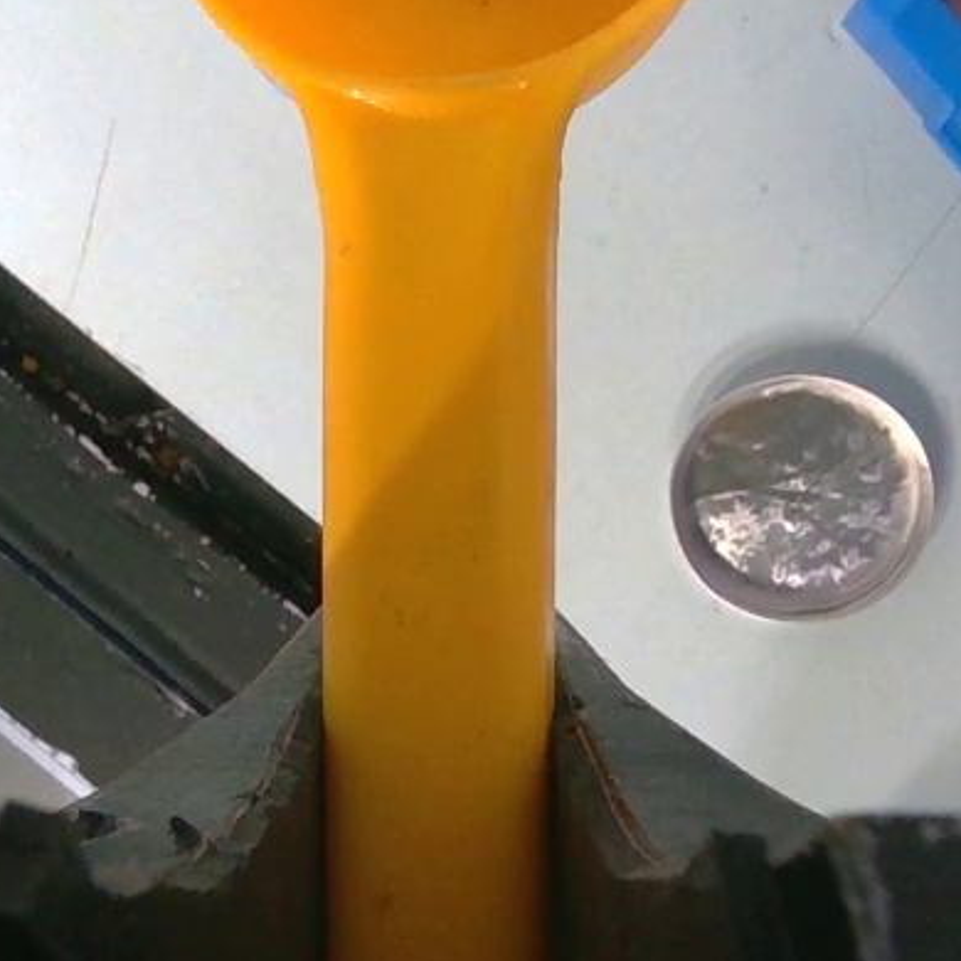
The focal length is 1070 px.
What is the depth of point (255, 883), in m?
0.07
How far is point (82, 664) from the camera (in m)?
0.43
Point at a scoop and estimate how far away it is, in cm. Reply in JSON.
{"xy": [437, 23], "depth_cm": 9.6}
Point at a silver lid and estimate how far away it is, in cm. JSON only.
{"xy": [799, 471], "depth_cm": 36.8}
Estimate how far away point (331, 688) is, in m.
0.10
